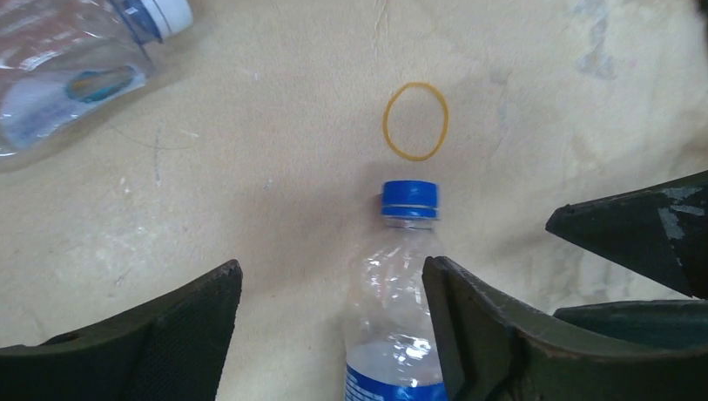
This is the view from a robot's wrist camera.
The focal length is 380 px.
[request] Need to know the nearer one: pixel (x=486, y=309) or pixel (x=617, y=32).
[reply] pixel (x=486, y=309)
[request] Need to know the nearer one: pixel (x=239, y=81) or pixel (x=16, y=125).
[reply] pixel (x=16, y=125)
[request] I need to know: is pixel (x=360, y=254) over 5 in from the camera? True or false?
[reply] true
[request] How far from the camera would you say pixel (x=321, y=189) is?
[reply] 8.5 in
